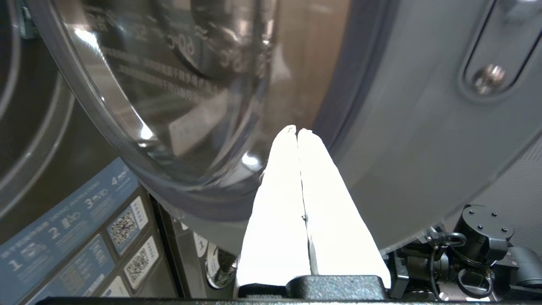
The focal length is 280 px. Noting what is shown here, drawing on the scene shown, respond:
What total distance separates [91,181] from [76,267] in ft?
0.52

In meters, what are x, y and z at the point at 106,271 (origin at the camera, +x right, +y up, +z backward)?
(-0.345, -0.245, -0.586)

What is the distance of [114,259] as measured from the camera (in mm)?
606

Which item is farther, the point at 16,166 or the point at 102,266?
the point at 102,266

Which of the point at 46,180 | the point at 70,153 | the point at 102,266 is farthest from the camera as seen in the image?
the point at 102,266

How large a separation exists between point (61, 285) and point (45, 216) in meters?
0.13

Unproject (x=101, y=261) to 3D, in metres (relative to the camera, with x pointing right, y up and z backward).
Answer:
(-0.345, -0.217, -0.569)

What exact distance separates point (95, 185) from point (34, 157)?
125 mm

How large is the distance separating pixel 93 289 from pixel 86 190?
20.6 cm

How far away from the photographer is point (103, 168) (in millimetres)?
551

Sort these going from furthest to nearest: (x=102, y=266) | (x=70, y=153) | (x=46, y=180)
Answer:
(x=102, y=266) > (x=70, y=153) > (x=46, y=180)

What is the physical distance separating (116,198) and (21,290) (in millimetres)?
214

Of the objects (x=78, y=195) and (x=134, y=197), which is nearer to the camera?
(x=78, y=195)

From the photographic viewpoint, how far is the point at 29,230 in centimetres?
41.9

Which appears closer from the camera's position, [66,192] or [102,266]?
[66,192]

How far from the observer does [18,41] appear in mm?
377

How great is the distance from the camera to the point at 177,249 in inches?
32.65

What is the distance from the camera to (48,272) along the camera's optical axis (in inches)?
17.89

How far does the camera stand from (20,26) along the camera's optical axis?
1.200ft

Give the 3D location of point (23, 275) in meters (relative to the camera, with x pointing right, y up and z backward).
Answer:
(-0.368, -0.180, -0.417)

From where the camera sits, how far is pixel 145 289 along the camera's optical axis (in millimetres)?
735

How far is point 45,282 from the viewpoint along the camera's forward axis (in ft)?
1.48

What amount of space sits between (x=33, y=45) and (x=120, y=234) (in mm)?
399
